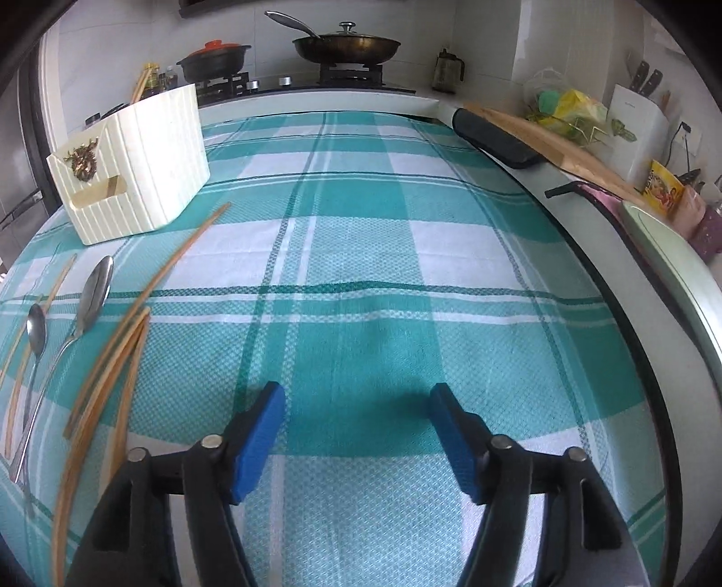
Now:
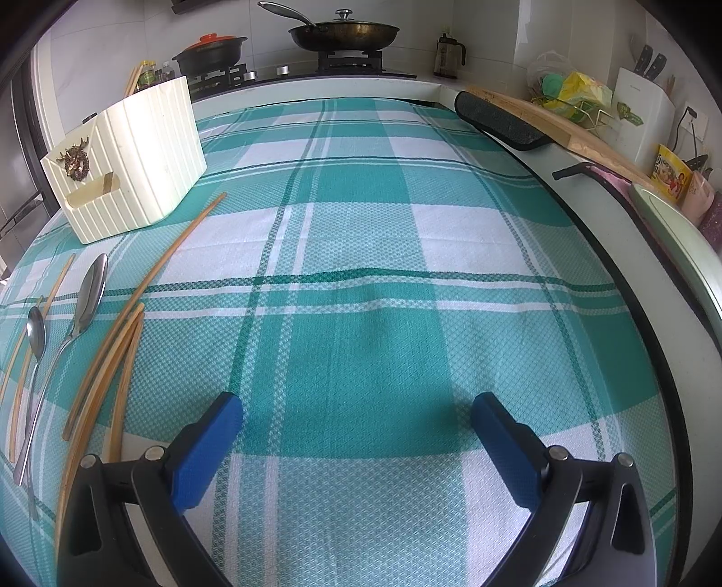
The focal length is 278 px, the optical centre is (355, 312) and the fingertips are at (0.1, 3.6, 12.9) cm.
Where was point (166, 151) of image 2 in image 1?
[172, 159]
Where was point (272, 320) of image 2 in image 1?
[278, 328]
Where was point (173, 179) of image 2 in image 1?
[178, 186]
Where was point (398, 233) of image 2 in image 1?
[397, 248]
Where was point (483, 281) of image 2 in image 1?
[476, 295]
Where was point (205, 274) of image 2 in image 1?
[211, 281]
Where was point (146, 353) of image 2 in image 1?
[152, 355]
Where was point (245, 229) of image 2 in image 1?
[250, 239]
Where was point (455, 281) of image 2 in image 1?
[449, 295]
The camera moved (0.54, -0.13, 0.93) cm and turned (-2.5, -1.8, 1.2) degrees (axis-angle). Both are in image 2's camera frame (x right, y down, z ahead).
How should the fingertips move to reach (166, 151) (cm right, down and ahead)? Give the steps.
In image 1: (172, 159)
Lens distortion: too large to triangulate
Estimated depth ≈ 17.5 cm
Right of the camera ≈ -17.1 cm
Down from the camera ≈ -14.4 cm
From the fingertips = (right, down, depth) - fingertips = (-17.1, -14.4, 17.5) - (0.1, 3.6, 12.9) = (-17.2, -18.0, 4.6) cm
Between the fingers? no
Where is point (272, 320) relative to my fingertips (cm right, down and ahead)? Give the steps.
In image 1: (278, 328)
Lens distortion: small
With the camera's turn undone = (278, 328) rotated by (2.5, 1.8, -1.2) degrees = (288, 317)
Parallax in x = 288 - 272 = 16 px
Pixels from centre = 288 - 355 = -67 px
Depth = (focal length * move right - pixels from centre * move ahead) / parallax = (278 * 0.54 - (-67) * 0.93) / 16 = (150.12 - (-62.31)) / 16 = 212.43 / 16 = 13.3 cm
Right of the camera ≈ -4.1 cm
Down from the camera ≈ 0.4 cm
From the fingertips = (right, down, depth) - fingertips = (-4.1, 0.4, 13.3) - (0.1, 3.6, 12.9) = (-4.2, -3.2, 0.4) cm
Between the fingers? no
